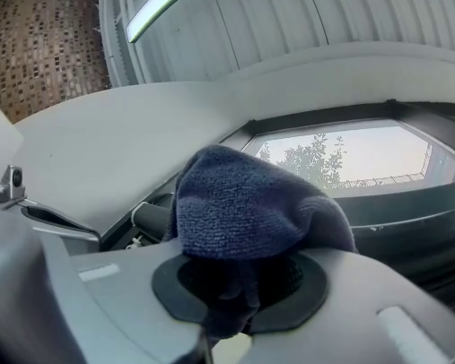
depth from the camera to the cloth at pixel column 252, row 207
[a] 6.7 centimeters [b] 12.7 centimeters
a
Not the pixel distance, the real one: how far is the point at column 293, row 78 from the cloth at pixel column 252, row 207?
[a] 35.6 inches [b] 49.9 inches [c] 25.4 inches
a
